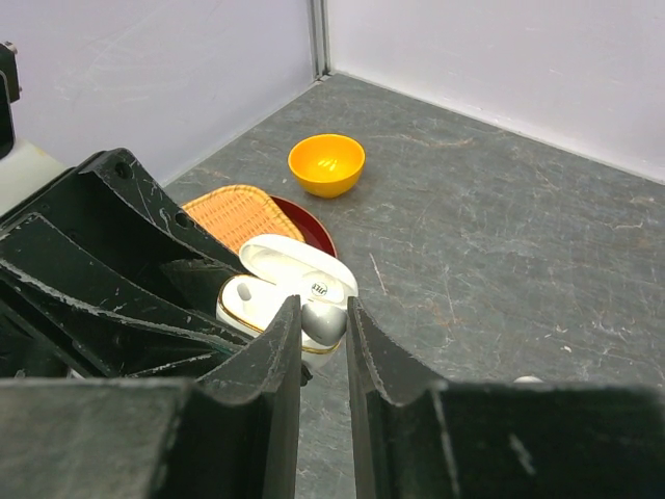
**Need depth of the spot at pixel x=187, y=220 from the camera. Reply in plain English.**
In this image, the depth of the spot at pixel x=187, y=220 is roughly 18.7 cm.

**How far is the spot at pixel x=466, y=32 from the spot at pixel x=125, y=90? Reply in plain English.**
The real-world distance between the spot at pixel x=466, y=32 and the spot at pixel x=125, y=90 is approximately 55.9 cm.

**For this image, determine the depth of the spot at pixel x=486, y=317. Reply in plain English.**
The spot at pixel x=486, y=317 appears at a camera distance of 47.6 cm.

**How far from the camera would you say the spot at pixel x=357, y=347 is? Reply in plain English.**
Measured from the camera, the spot at pixel x=357, y=347 is 9.8 cm away.

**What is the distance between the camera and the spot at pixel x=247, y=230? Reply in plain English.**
Looking through the camera, the spot at pixel x=247, y=230 is about 56.0 cm away.

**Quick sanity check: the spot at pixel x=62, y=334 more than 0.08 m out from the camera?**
Yes.

